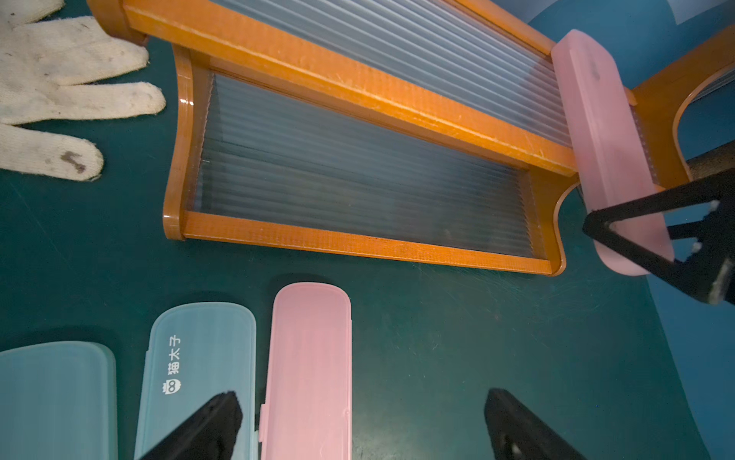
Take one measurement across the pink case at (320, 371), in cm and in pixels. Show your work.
Actual size ≈ 7.2 cm
Opposite edges: (268, 371), (351, 371)
Size in pixels = 351 - 268 = 83 px
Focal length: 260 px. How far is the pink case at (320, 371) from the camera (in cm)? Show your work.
Depth = focal length × actual size / size in pixels = 260 × 7.2 / 83 = 22.6 cm
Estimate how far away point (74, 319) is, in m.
0.185
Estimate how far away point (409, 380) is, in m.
0.272
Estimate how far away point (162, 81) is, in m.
0.250
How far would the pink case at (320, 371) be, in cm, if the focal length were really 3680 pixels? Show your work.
Depth = focal length × actual size / size in pixels = 3680 × 7.2 / 83 = 319.2 cm
